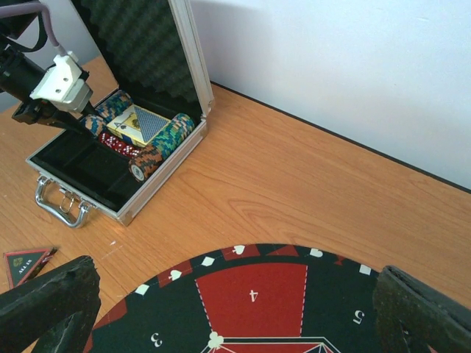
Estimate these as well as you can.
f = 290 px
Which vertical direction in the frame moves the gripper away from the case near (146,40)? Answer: down
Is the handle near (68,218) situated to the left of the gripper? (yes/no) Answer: yes
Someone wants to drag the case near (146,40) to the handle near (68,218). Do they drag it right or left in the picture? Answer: left
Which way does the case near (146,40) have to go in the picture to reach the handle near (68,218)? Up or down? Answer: down
